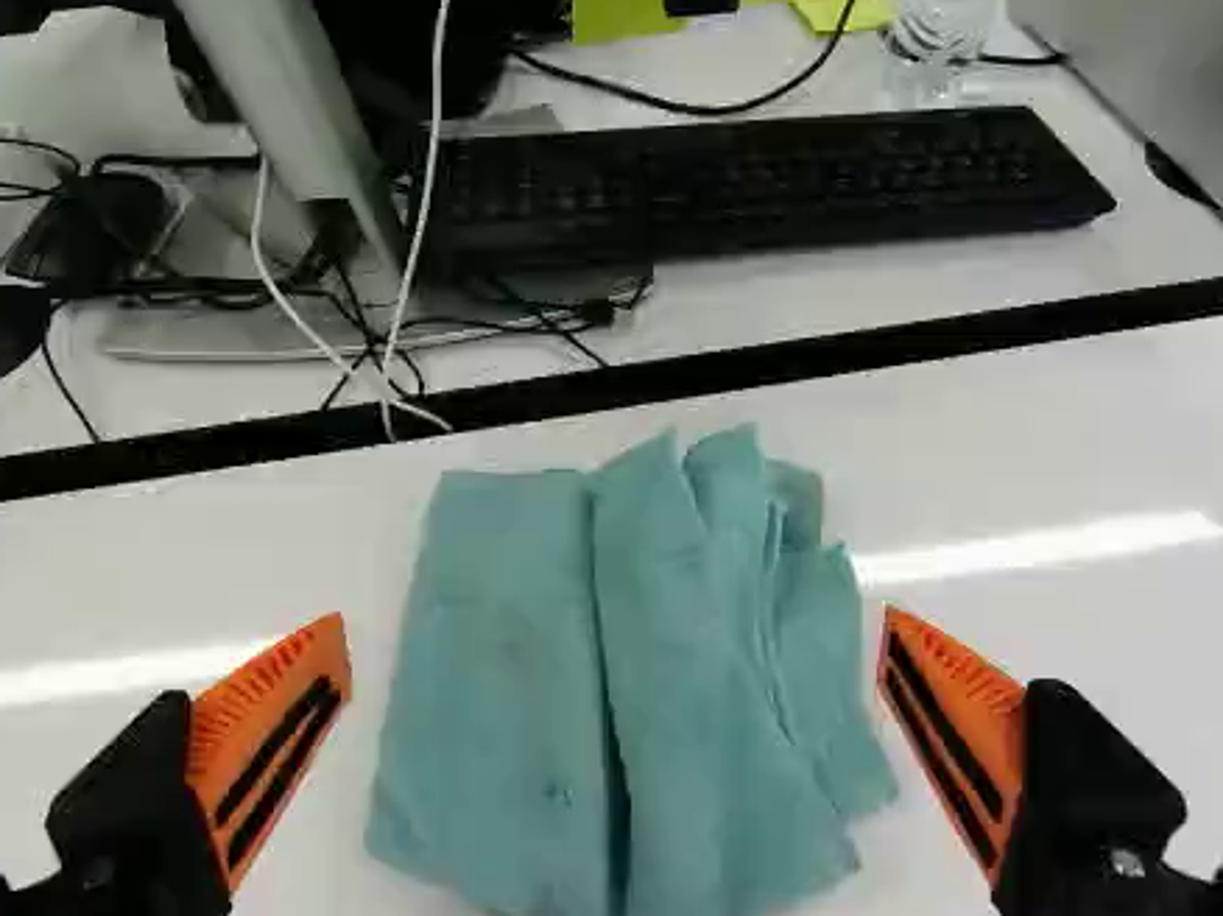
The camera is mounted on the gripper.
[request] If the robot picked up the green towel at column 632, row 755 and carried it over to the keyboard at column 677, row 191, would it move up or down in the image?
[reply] Up.
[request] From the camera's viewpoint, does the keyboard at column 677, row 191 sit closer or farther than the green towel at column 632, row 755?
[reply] Farther.
